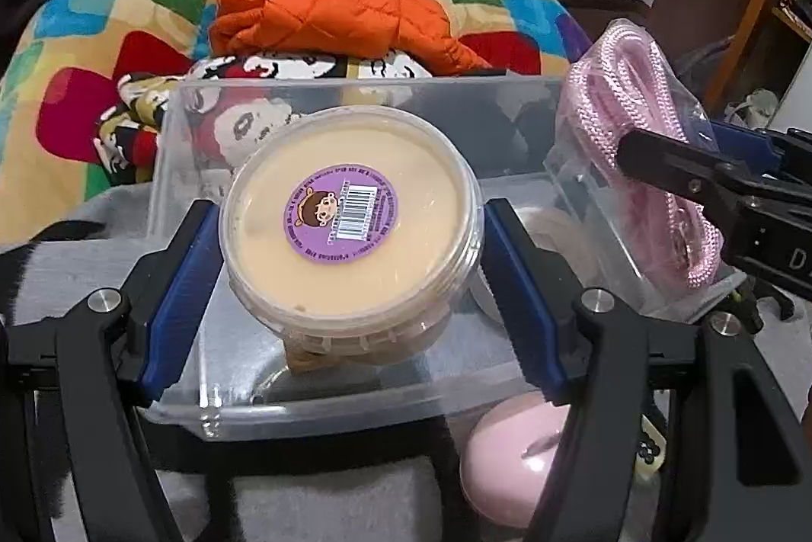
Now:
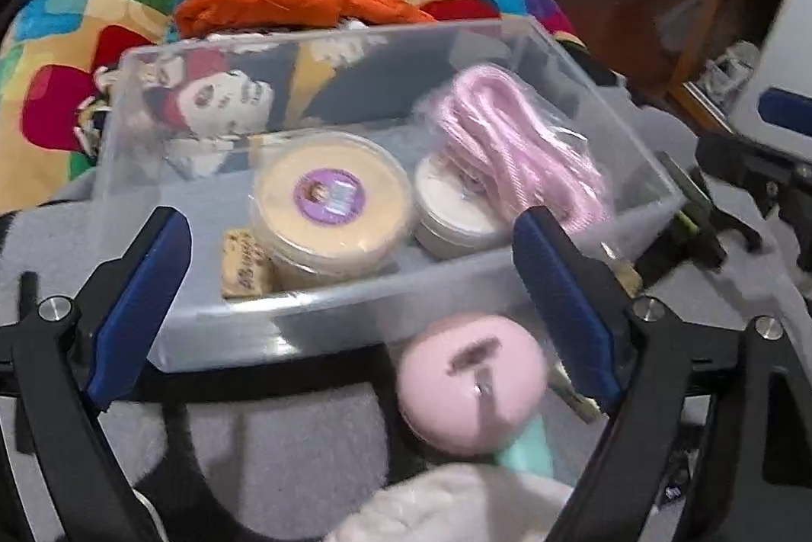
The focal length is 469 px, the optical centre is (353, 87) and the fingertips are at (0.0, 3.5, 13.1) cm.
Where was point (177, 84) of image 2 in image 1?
[212, 109]
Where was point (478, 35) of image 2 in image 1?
[525, 77]
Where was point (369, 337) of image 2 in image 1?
[427, 411]
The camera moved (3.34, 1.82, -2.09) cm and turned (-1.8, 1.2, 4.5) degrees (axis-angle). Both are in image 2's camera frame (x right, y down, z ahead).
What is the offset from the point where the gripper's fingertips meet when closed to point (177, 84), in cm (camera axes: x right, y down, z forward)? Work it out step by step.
In image 1: (212, 109)
Lens distortion: too large to triangulate
Depth by eye: about 25.8 cm
Right of the camera: about -10.2 cm
Down from the camera: about -0.1 cm
Offset = (right, down, depth) - fingertips = (-10.2, -0.1, 25.8) - (0.0, 3.5, 13.1) = (-10.2, -3.6, 12.7) cm
Between the fingers? no
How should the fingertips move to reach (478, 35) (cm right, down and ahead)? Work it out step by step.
In image 1: (525, 77)
Lens distortion: too large to triangulate
Depth by eye: about 29.1 cm
Right of the camera: about 8.0 cm
Down from the camera: about -3.3 cm
Offset = (right, down, depth) - fingertips = (8.0, -3.3, 29.1) - (0.0, 3.5, 13.1) = (8.0, -6.8, 16.0) cm
Between the fingers? no
